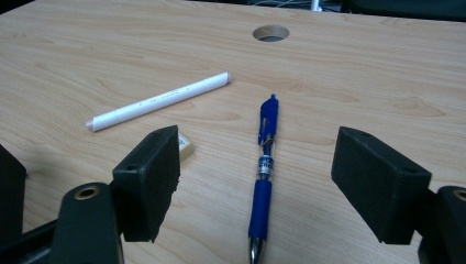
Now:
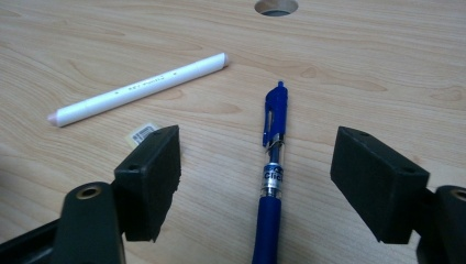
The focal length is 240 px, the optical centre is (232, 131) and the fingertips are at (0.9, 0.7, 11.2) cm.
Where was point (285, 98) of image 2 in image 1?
[276, 107]
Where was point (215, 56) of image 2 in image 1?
[220, 75]
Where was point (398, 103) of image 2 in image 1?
[367, 111]
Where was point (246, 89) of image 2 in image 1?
[245, 101]
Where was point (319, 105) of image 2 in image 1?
[304, 112]
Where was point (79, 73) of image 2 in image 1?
[107, 89]
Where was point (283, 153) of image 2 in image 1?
[273, 149]
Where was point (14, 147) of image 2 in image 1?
[58, 148]
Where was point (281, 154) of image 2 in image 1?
[273, 150]
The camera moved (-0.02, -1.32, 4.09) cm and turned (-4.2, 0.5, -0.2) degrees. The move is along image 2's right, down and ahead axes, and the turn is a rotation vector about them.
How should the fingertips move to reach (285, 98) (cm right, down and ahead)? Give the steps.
Match in image 1: (276, 107)
Lens distortion: small
Corrected for the turn = (276, 107) rotated by (4.2, -0.5, 0.2) degrees = (274, 89)
Parallax in x = 274 - 285 = -11 px
Pixels from centre = 274 - 232 = 42 px
Depth = (focal length * move right - pixels from centre * move ahead) / parallax = (240 * (-0.02) - 42 * 4.09) / (-11) = (-4.8 - 171.78) / (-11) = -176.58 / (-11) = 16.1 cm
Right of the camera = (x - centre x) * depth / focal length = (285 - 232) * 16.1 / 240 = 3.6 cm
Down from the camera = (y - centre y) * depth / focal length = (98 - 131) * 16.1 / 240 = -2.2 cm
From the fingertips = (right, down, depth) - fingertips = (3.6, -2.2, 16.1) - (0.9, 0.7, 11.2) = (2.7, -2.9, 4.9) cm
Between the fingers? no
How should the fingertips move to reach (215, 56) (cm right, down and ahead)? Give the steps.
Match in image 1: (220, 75)
Lens distortion: small
Corrected for the turn = (220, 75) rotated by (4.2, -0.5, 0.2) degrees = (218, 56)
Parallax in x = 218 - 215 = 3 px, too small to triangulate
Estimated depth ≈ 20.2 cm
Right of the camera = (x - centre x) * depth / focal length = (215 - 232) * 20.2 / 240 = -1.4 cm
Down from the camera = (y - centre y) * depth / focal length = (56 - 131) * 20.2 / 240 = -6.3 cm
From the fingertips = (right, down, depth) - fingertips = (-1.4, -6.3, 20.2) - (0.9, 0.7, 11.2) = (-2.3, -7.0, 9.0) cm
Between the fingers? no
